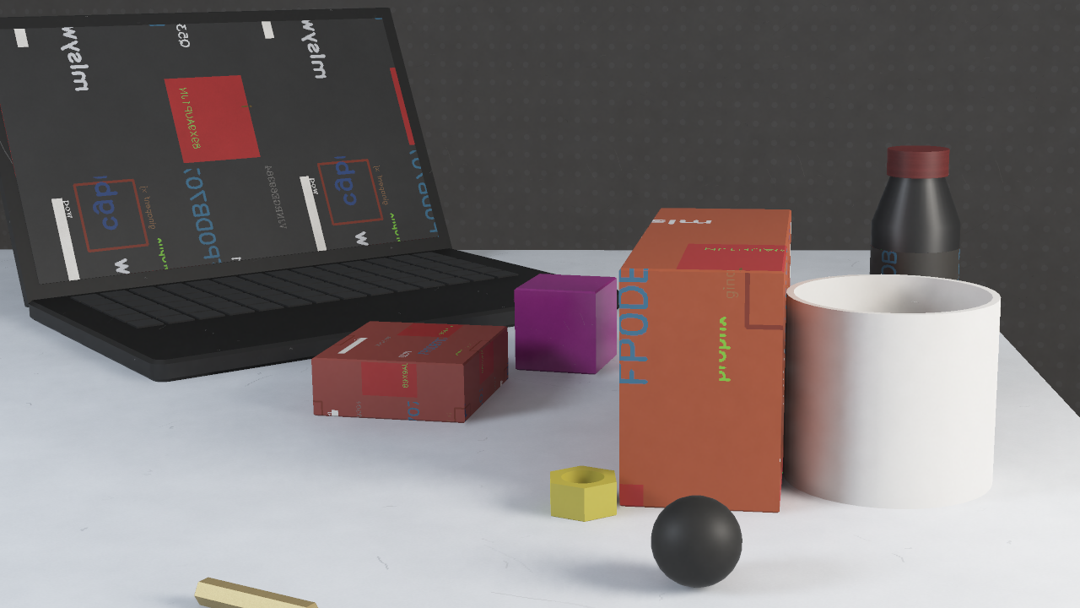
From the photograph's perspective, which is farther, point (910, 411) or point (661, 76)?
point (661, 76)

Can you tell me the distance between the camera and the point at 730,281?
0.616 meters

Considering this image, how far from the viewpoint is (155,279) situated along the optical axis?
105.4cm

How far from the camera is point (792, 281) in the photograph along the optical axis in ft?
3.612

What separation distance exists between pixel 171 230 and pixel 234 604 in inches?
22.51

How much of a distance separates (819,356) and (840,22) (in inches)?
96.48

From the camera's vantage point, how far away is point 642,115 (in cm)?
315.3

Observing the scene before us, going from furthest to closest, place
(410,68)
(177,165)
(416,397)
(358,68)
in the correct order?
(410,68), (358,68), (177,165), (416,397)

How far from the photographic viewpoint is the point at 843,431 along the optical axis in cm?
63.7

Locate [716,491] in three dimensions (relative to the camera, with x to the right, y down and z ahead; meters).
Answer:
(0.069, 0.073, 0.634)

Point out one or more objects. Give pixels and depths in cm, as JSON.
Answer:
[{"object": "laptop", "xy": [226, 187], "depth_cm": 109.8}, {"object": "block", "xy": [565, 323], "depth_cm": 85.1}]

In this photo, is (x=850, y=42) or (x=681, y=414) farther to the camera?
(x=850, y=42)

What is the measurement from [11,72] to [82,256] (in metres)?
0.128

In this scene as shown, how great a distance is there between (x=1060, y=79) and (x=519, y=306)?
7.413ft

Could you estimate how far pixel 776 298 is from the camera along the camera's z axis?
615mm

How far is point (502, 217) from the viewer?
3.297 metres

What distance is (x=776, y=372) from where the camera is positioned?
0.620 m

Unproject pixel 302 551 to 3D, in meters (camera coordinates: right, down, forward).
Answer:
(-0.088, 0.091, 0.597)
